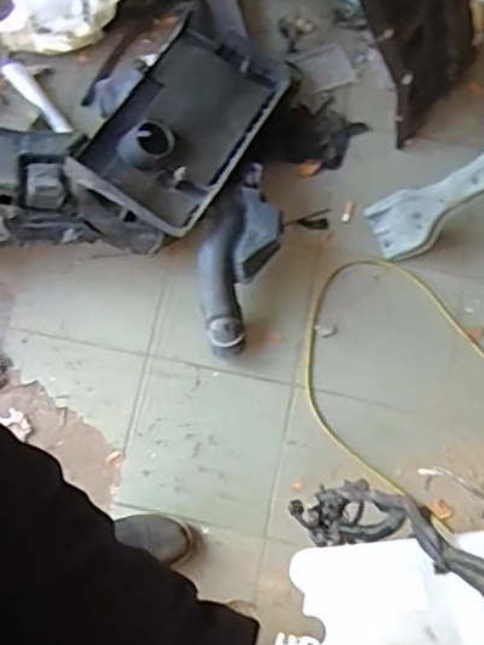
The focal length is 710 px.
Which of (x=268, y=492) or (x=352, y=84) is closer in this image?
(x=268, y=492)

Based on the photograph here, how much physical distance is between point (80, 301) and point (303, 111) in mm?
630

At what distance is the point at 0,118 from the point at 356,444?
40.68 inches

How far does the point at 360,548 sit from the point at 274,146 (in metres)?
1.059

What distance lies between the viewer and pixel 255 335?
4.773 ft

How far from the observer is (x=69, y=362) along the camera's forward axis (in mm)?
1443

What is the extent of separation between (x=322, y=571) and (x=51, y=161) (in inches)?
41.35

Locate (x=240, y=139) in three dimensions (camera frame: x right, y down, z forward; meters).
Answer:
(-0.006, -0.377, 1.487)

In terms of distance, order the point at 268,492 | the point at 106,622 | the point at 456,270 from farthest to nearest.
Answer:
1. the point at 456,270
2. the point at 268,492
3. the point at 106,622

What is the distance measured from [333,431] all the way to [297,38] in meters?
0.881

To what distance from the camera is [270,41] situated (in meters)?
1.628

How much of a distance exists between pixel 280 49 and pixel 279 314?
616 millimetres

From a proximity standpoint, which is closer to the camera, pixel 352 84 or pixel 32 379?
pixel 32 379

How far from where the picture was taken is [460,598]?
580 millimetres

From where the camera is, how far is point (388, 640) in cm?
59.2

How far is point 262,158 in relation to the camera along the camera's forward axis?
1.511m

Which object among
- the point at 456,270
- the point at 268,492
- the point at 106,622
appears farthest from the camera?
the point at 456,270

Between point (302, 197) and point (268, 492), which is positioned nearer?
point (268, 492)

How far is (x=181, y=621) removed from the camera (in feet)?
1.060

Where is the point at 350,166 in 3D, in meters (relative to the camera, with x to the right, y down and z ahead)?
(0.231, -0.335, 1.563)

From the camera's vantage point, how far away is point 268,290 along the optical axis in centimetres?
149.1

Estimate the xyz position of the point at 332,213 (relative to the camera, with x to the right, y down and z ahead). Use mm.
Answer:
(190, -231, 1542)

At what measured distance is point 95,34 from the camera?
153.4cm
